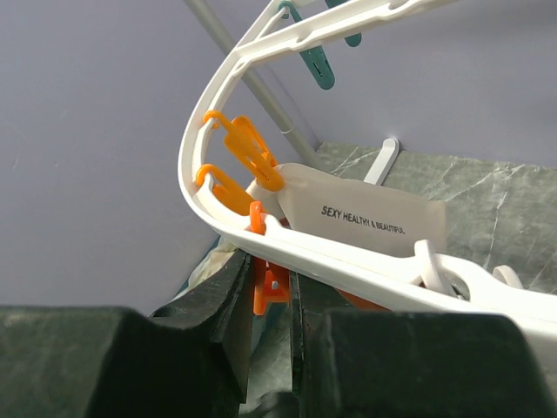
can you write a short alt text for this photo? a black gripper reaches up to a white plastic hanging rack with orange and green pegs and a pale item with printed text.
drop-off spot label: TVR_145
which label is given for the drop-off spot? the drop-off spot is labelled TVR_145.
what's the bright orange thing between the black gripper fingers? it's a plastic clothespin hanging from the rack.
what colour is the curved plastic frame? white
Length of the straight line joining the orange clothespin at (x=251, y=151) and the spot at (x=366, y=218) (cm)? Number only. 8.4
